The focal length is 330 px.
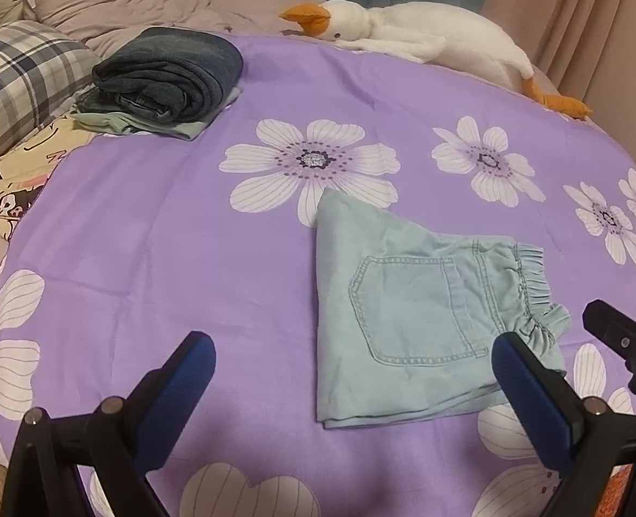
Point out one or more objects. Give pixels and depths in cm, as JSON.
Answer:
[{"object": "light blue pants", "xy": [410, 303], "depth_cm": 26.6}, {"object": "purple flowered bedspread", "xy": [168, 239], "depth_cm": 29.9}, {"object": "white goose plush", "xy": [410, 34], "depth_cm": 66.9}, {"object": "rumpled blanket", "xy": [140, 6], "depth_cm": 60.9}]

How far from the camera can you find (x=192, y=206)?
1.100ft

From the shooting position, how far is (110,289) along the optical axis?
0.253 meters

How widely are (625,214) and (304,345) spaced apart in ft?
2.528

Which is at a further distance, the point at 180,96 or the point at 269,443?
the point at 180,96

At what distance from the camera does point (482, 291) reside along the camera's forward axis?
0.911ft

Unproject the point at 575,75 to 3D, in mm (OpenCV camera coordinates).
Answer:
(1283, -928, 1102)

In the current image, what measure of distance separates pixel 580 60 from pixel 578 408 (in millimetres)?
1876

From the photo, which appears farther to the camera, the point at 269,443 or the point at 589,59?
the point at 589,59

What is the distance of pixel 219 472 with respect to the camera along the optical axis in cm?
17.7

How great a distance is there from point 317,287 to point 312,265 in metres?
0.025

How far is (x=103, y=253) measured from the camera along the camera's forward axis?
0.275 meters

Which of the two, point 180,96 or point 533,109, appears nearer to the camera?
point 180,96

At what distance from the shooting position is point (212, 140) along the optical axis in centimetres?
42.7

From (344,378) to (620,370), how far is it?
0.338 m

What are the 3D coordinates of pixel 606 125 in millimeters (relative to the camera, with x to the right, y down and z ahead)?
(1405, -649, 1070)

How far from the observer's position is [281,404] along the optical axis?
0.712 ft

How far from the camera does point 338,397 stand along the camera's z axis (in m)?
0.217
